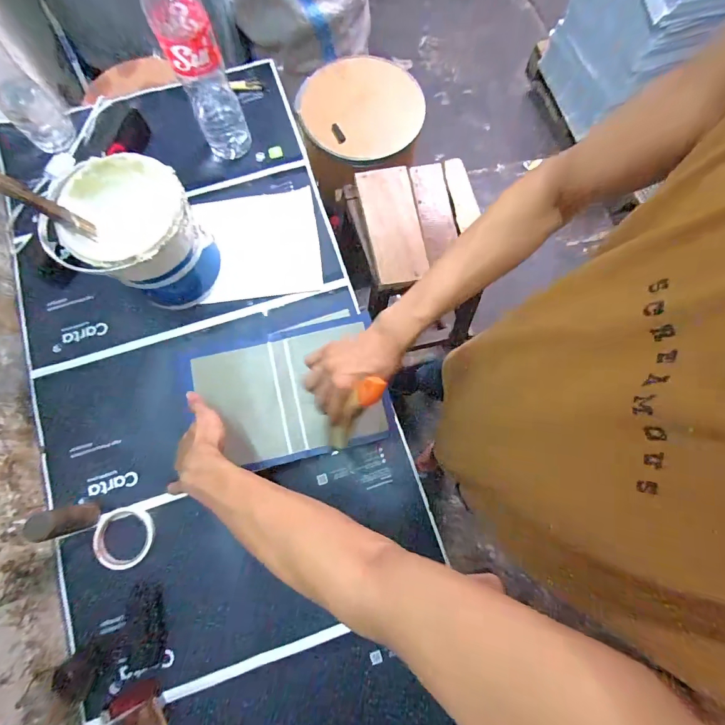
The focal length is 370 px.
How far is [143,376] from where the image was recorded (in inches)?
27.70

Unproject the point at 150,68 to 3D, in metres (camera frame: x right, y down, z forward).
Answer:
(-0.707, -0.980, 1.221)

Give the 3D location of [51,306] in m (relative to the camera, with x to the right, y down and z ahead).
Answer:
(-0.631, -0.114, 0.743)

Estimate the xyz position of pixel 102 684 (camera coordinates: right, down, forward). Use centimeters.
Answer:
(-42.6, 52.8, 60.1)

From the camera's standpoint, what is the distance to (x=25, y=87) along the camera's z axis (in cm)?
72.4

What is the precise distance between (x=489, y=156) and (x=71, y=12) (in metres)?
1.770

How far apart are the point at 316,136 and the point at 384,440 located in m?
0.951

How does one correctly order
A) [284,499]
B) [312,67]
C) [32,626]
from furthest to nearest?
[312,67] > [32,626] > [284,499]

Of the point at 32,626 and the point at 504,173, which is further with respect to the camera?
the point at 504,173

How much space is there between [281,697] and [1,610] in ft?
1.549

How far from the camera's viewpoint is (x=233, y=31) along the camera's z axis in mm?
1291

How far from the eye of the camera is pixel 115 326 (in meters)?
0.717

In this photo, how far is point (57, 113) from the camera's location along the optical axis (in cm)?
77.4

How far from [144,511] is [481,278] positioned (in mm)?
677

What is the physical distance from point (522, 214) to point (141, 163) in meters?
0.574

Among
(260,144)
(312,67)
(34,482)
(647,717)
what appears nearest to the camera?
(647,717)

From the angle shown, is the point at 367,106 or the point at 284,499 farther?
the point at 367,106

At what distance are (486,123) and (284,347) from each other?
2017 millimetres

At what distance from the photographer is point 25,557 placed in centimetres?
60.1

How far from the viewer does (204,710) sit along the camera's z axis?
61.8cm

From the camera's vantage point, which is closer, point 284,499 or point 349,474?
point 284,499

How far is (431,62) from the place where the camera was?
202.2 centimetres

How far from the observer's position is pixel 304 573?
283 mm
